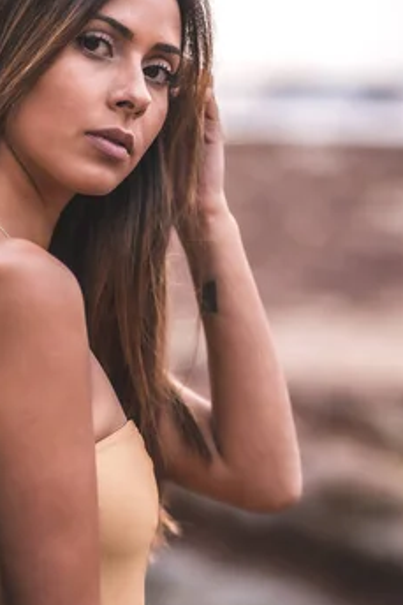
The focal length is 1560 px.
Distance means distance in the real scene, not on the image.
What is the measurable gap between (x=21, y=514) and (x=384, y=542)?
3449 millimetres

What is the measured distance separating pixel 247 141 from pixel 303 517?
7.32 meters

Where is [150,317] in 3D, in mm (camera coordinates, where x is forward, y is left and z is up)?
(1486, 49, -14)

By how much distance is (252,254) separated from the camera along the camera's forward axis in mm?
9512

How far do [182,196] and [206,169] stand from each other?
79 mm

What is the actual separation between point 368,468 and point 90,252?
3.28 meters

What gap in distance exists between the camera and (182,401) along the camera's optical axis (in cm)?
161

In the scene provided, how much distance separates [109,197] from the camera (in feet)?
4.82

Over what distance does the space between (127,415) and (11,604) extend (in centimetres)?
33

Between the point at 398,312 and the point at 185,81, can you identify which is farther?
the point at 398,312

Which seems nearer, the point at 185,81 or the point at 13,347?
the point at 13,347

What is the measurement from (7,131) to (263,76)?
14618 millimetres

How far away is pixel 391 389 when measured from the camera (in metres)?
6.82

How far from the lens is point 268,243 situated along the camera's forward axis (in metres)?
9.54

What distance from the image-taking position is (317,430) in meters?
4.93

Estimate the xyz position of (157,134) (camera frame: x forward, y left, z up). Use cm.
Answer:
(143, 4, 15)

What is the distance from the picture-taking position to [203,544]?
185 inches

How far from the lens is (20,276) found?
1175mm

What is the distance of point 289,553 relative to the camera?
4.65 meters

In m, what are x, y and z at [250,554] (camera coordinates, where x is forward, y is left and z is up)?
(4.69, -0.15, -0.76)

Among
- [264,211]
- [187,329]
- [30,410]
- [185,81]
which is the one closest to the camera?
[30,410]

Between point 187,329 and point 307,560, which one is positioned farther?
point 187,329

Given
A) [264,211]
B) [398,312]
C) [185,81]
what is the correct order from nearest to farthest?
[185,81], [398,312], [264,211]
